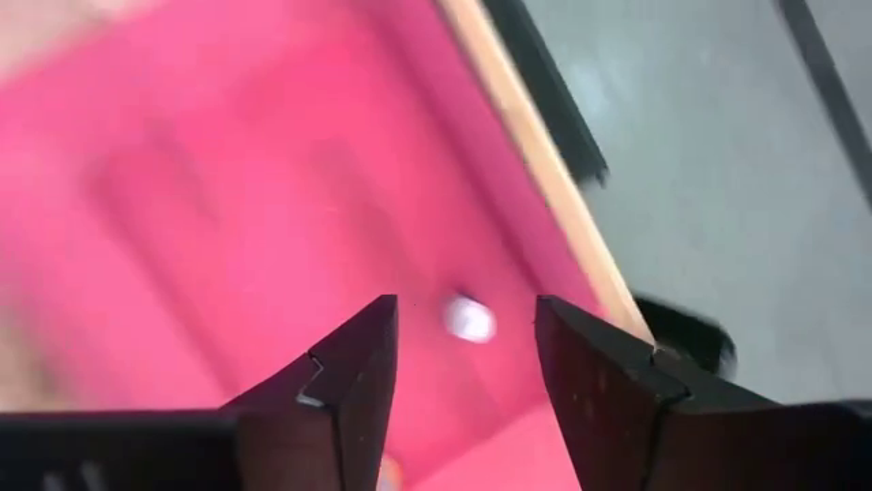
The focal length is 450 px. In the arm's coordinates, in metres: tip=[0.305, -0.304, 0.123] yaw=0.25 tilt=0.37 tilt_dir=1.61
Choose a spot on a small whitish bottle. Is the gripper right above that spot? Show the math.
Small whitish bottle: at (469, 318)
Where the gripper would land: (434, 277)
Offset right in the picture ≈ 0.013 m
Offset up in the picture ≈ -0.016 m
Picture right, in the arm's axes = (cos(yaw), sin(yaw)) = (cos(0.25), sin(0.25)) = (0.969, 0.247)
Picture up, in the arm's axes = (-sin(yaw), cos(yaw)) = (-0.247, 0.969)
Move = offset right × picture right + offset up × picture up = 0.013 × (0.969, 0.247) + (-0.016) × (-0.247, 0.969) = (0.017, -0.012) m
Goal = tip + move = (0.305, -0.304) + (0.017, -0.012) = (0.322, -0.316) m
Length of the move = √(0.017² + (-0.012)²) = 0.021 m
Lined up (within 0.02 m)? 0.021 ≥ 0.02, so no
